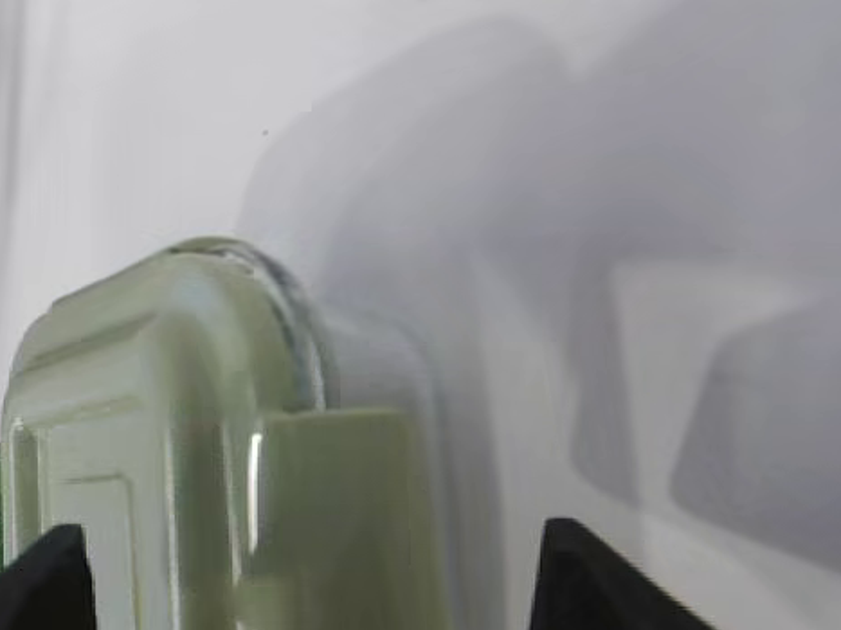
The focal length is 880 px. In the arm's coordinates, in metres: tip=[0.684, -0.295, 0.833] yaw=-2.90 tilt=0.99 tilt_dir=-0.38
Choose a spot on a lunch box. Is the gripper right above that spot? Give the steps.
Lunch box: pixel (224, 593)
Where the gripper would land: (548, 553)
Gap right in the picture: about -0.025 m
Gap up in the picture: about -0.004 m
Picture right, in the arm's axes = (cos(yaw), sin(yaw)) = (cos(-2.90), sin(-2.90)) = (-0.971, -0.239)
Picture up, in the arm's axes = (-sin(yaw), cos(yaw)) = (0.239, -0.971)
Move = gap right * picture right + gap up * picture up = -0.025 * (-0.971, -0.239) + (-0.004) * (0.239, -0.971) = (0.023, 0.010) m
New position = tip + move = (0.684, -0.295) + (0.023, 0.010) = (0.707, -0.285) m
Distance to move = sqrt(0.023^2 + 0.010^2) = 0.025 m
Lined up (within 0.02 m)? 0.025 >= 0.02, so no
